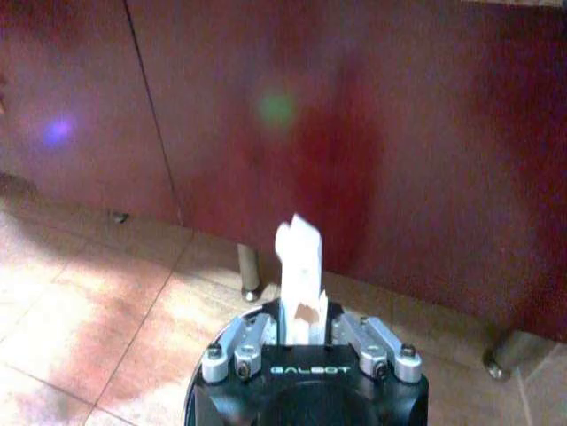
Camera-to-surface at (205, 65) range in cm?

42.5 cm

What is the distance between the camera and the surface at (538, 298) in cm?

45.1 cm

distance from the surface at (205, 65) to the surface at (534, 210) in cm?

48.6 cm

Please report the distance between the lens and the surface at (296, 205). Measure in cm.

50.6 cm

